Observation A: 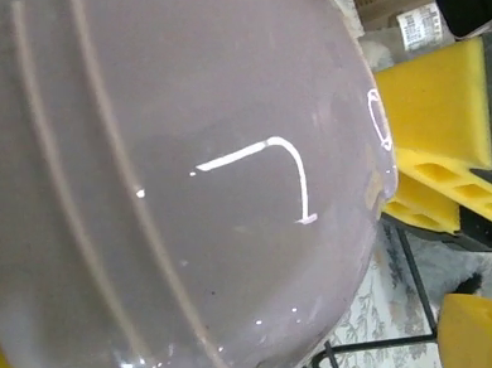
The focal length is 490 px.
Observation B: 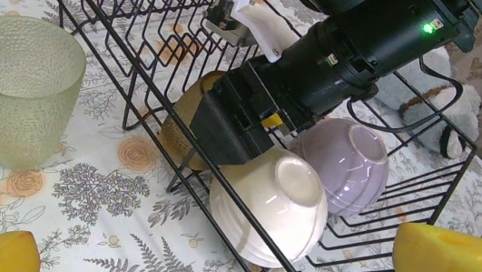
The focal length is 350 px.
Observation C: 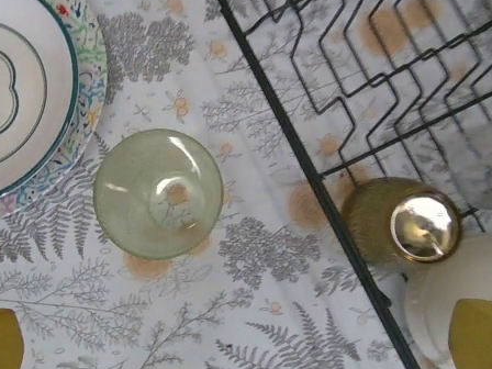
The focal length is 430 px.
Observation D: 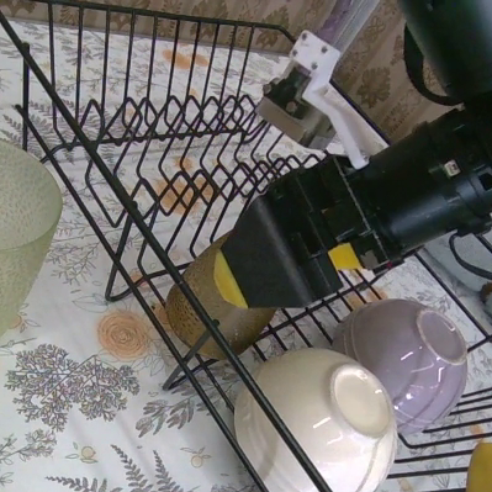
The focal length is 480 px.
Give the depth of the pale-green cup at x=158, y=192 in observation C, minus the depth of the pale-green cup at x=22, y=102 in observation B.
3.9 cm

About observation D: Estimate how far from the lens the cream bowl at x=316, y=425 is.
Around 28.6 cm

